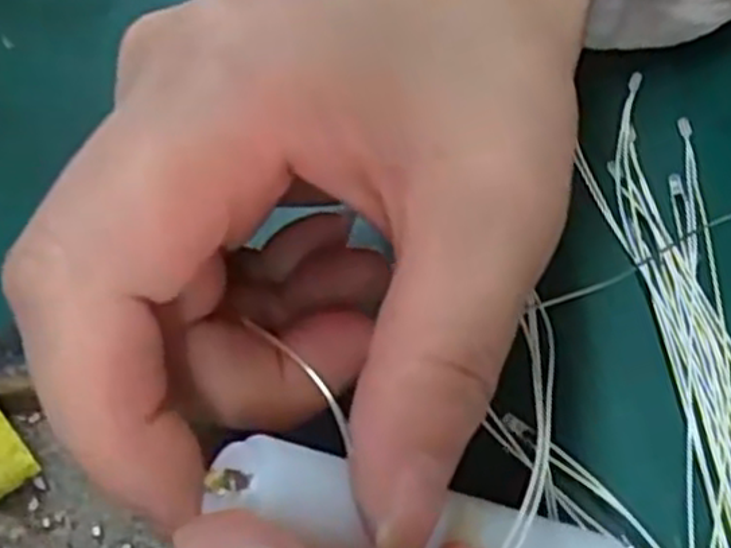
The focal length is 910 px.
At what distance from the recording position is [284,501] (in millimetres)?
131

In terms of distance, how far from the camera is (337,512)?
0.13 meters

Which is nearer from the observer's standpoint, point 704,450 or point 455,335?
point 455,335

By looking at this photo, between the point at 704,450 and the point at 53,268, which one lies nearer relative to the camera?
the point at 53,268

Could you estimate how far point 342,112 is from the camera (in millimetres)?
137

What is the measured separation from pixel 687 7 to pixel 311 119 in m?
0.16

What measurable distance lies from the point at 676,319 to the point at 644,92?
80 millimetres

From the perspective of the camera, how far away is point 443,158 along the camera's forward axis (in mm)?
144

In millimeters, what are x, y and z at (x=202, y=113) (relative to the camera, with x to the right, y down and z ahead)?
(-22, -22, 127)

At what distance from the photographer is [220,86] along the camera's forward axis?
0.421ft

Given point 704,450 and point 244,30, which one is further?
point 704,450

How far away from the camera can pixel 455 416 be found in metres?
0.14

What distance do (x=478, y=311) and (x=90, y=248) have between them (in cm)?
5.7

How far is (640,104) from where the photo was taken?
260mm

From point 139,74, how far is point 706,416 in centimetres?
14.3

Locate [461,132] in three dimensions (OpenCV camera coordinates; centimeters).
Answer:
(1.6, -2.3, 14.6)

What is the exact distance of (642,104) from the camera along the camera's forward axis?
260 millimetres

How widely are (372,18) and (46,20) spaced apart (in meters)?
0.19

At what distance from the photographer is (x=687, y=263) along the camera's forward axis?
22.5cm

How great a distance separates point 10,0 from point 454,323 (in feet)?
0.77

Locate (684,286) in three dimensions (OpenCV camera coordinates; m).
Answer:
(0.080, 0.003, 0.221)
